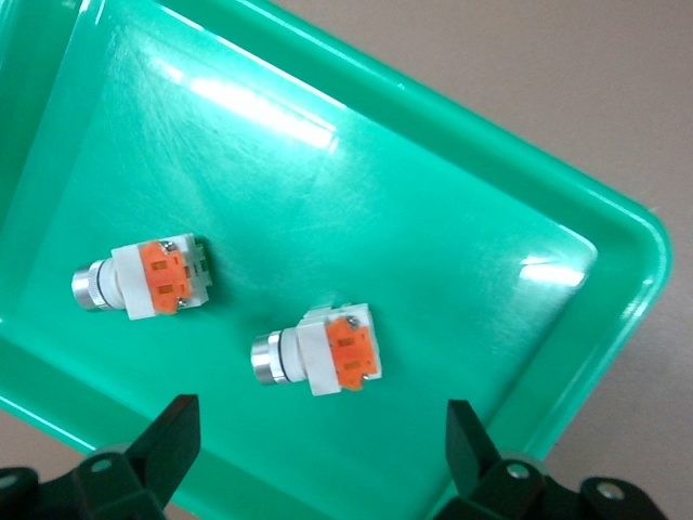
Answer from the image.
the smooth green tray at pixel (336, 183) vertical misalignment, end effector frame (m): 0.10 up
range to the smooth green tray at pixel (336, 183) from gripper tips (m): 0.12
